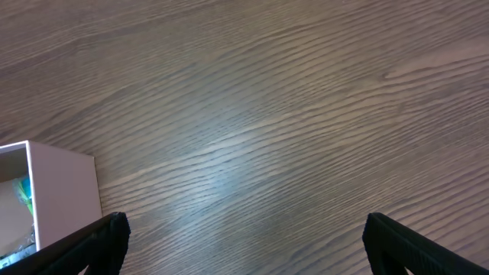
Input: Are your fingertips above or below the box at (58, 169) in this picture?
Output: The fingertips appear below the box at (58, 169) in the picture.
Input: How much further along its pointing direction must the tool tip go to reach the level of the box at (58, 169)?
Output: About 14.6 cm, forward only.
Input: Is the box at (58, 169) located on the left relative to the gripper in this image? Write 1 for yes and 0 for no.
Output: 1
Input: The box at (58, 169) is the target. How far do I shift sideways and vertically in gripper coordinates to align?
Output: It's 19.4 cm left and 6.7 cm down in the gripper's frame.
